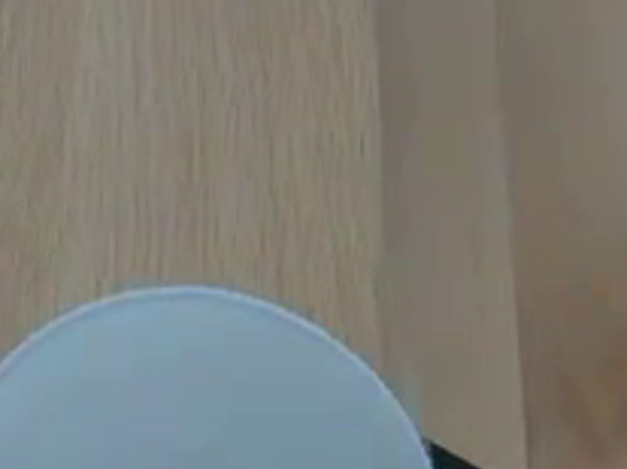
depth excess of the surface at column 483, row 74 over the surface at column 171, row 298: 278 millimetres
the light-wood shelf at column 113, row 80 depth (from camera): 199 millimetres
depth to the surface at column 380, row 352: 169 millimetres
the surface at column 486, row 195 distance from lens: 347 millimetres
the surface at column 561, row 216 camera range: 343 millimetres
